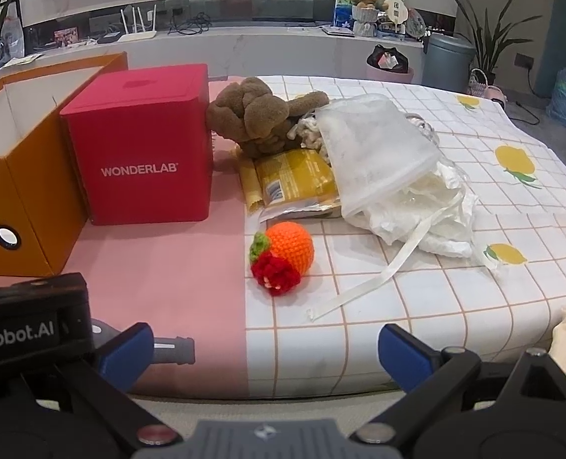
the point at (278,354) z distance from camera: 10 inches
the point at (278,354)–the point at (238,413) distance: 2 inches
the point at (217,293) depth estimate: 12 inches
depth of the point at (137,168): 12 inches
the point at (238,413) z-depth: 10 inches
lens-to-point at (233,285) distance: 12 inches
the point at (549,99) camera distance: 81 inches
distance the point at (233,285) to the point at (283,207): 3 inches
